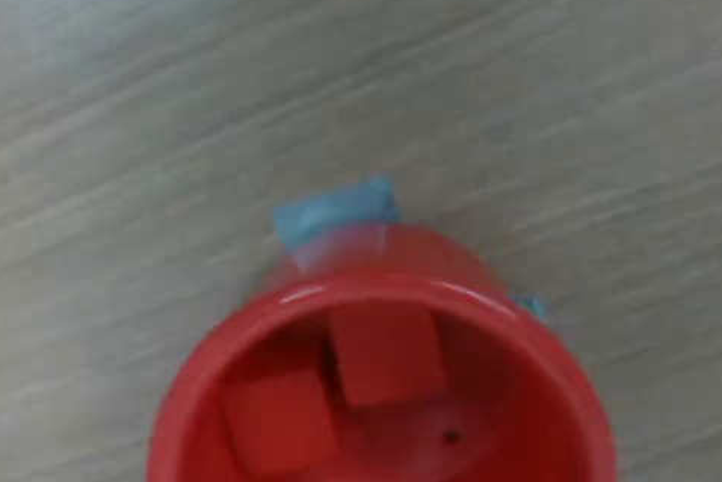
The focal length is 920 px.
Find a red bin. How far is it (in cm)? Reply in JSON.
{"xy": [385, 437], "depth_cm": 26.0}
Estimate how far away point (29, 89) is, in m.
0.251
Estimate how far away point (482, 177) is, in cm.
24.9
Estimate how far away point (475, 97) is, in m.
0.244
